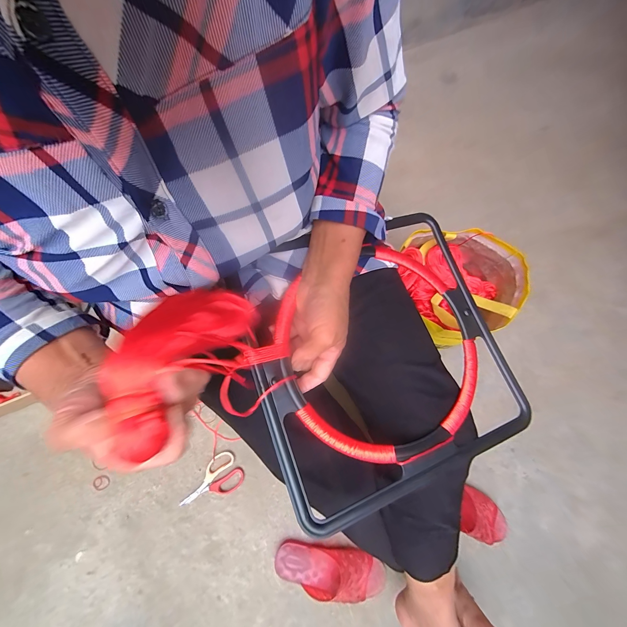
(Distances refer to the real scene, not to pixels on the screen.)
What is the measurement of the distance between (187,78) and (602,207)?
47.96 inches

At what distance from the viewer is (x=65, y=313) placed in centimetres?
28.2

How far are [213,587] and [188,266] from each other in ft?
2.376

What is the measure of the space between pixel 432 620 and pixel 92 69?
77.1 centimetres

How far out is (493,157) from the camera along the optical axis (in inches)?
44.95

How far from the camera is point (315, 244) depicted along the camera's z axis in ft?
1.047

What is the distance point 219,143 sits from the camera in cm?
18.5

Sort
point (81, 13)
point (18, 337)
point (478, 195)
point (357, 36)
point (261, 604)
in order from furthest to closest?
point (478, 195)
point (261, 604)
point (18, 337)
point (357, 36)
point (81, 13)

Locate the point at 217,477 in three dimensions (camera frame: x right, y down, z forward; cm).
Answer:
(-22.5, 38.1, 62.7)

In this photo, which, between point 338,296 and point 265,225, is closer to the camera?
point 265,225

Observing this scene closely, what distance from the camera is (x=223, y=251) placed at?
25.0cm

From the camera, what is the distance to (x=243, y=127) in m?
0.184

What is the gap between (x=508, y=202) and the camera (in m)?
1.068

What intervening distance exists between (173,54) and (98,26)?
3.4cm

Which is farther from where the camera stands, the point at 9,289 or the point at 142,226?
the point at 9,289

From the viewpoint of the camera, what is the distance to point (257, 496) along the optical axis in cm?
61.8

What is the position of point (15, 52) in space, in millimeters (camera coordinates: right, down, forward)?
(-134, -117, 121)

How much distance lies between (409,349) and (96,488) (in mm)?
747

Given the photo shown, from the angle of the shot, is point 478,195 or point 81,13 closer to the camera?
point 81,13

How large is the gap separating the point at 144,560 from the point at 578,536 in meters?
0.961

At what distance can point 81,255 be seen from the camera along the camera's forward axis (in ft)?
0.719

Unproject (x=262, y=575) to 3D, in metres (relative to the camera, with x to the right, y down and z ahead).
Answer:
(-0.111, 0.575, 0.590)

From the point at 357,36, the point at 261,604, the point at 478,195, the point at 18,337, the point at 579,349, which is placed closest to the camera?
the point at 357,36
